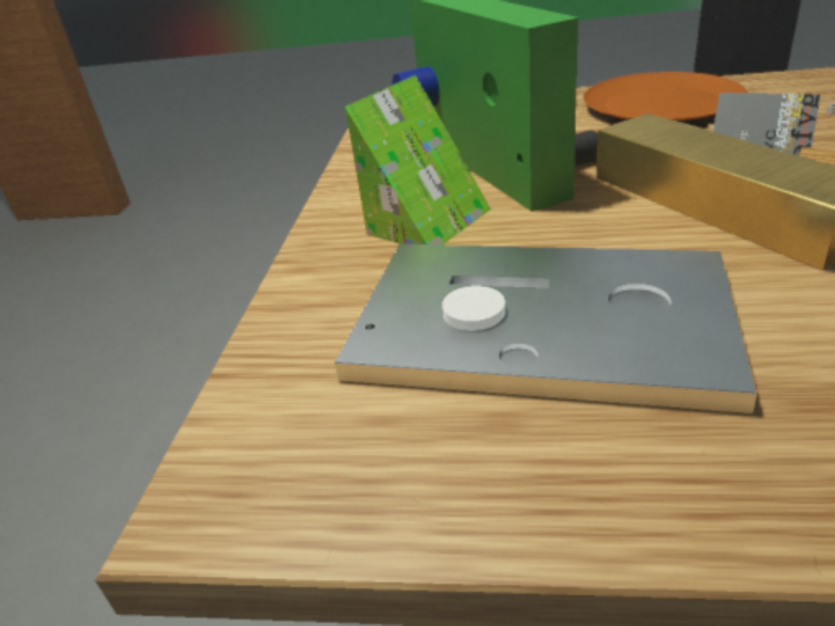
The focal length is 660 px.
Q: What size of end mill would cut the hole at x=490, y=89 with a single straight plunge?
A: 2.6 cm
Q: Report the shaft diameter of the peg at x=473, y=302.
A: 3.7 cm
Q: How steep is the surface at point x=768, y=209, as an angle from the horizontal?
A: 90 degrees
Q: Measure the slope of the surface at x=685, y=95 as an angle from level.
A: 1 degree
